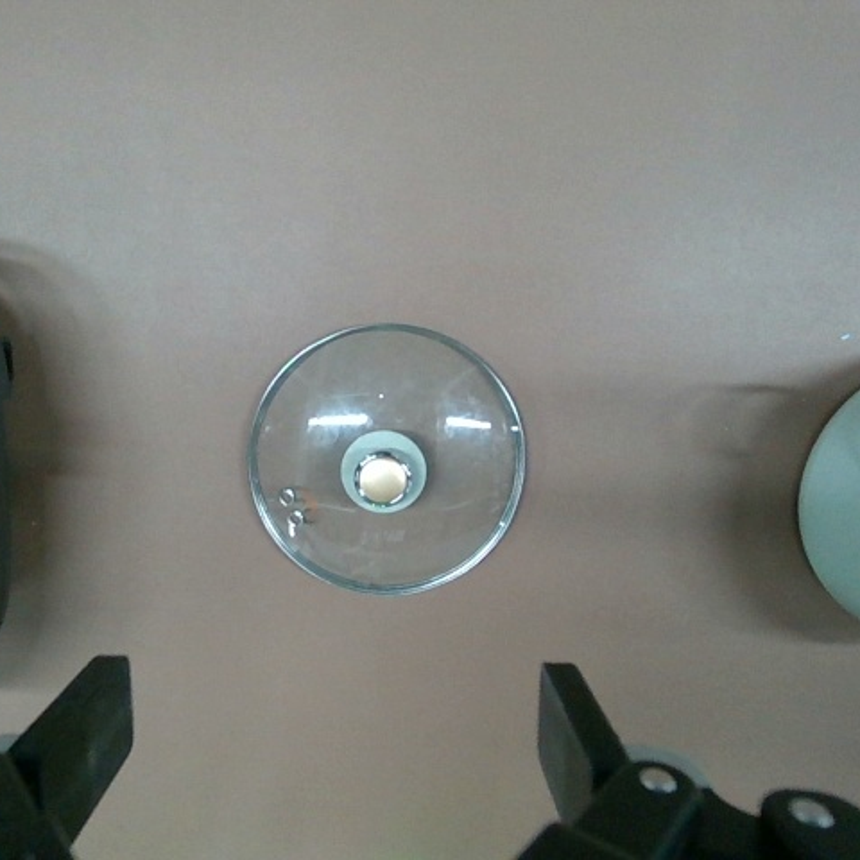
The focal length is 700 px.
The forward distance from the fingertips along the gripper's axis to the lid near (386, 457) is 15.7 in.
Seen from the hand camera, aiming at the lid near (386, 457) calls for a shift up.
The lateral offset of the lid near (386, 457) from the gripper fingertips is 0.6 in to the right.
